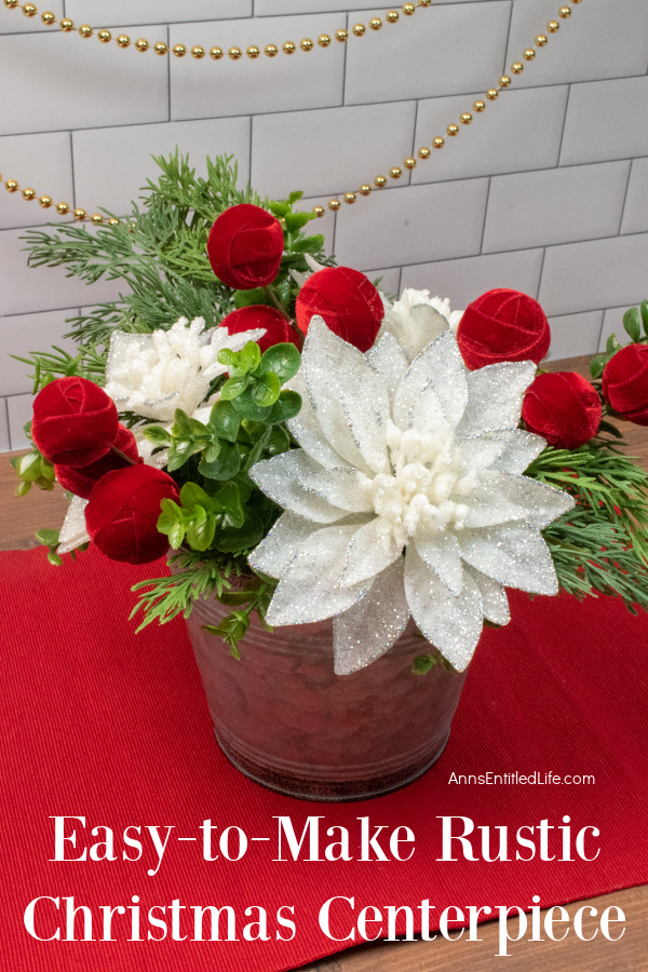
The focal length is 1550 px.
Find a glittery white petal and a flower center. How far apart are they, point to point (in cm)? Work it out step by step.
Glittery white petal: at (346, 397), depth ~ 64.2 cm
Flower center: at (422, 485), depth ~ 61.8 cm
Offset across the image ~ 4.7 cm
Depth offset = 64.2 - 61.8 = 2.4 cm
Total distance = sqrt(offset across the image**2 + depth offset**2) = sqrt(4.7**2 + 2.4**2) = 5.3 cm
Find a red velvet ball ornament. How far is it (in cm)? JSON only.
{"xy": [130, 513], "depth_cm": 61.5}
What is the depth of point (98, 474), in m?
0.639
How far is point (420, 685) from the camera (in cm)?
73.2
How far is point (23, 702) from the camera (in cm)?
83.1
